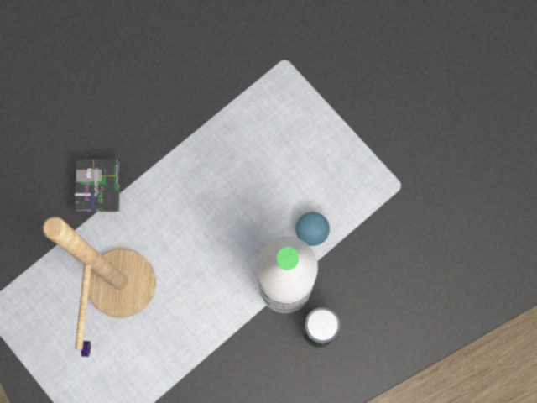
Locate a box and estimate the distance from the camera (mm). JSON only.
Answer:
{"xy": [97, 185], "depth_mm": 1586}

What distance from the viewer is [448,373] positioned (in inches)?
88.10

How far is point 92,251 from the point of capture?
1259mm

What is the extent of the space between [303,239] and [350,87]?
29.5 cm

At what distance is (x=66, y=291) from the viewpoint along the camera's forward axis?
62.07 inches

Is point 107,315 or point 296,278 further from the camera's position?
point 107,315

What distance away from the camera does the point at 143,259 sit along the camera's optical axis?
1.573 metres

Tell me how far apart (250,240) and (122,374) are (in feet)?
1.007

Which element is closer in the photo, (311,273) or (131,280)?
(311,273)

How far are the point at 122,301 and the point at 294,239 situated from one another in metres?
0.367

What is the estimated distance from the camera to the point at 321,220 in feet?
5.078

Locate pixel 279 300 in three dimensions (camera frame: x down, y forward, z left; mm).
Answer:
(146, 1388, -17)

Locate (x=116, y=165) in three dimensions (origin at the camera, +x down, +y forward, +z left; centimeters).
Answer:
(-6.1, 159.3, 25.9)

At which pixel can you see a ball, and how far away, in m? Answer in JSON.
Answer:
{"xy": [312, 228], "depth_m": 1.539}

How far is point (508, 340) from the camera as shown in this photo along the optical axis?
225.4 cm

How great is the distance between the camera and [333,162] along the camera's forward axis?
63.87 inches

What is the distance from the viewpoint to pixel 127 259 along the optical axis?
157.4 cm

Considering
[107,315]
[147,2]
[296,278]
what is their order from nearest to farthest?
[296,278], [107,315], [147,2]

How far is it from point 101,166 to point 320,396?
0.532 m
